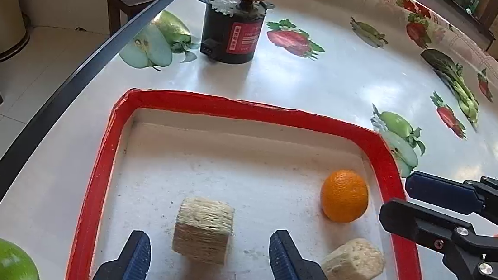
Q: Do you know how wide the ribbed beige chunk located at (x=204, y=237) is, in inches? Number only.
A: 1.1
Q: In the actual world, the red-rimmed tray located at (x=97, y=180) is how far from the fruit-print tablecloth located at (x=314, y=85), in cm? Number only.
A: 22.8
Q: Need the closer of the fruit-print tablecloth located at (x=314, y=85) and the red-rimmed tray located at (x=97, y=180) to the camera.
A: red-rimmed tray
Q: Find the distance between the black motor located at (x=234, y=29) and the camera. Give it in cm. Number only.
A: 23.1
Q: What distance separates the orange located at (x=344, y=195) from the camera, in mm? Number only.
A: 160
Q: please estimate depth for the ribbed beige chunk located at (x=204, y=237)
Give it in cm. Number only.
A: 12.8
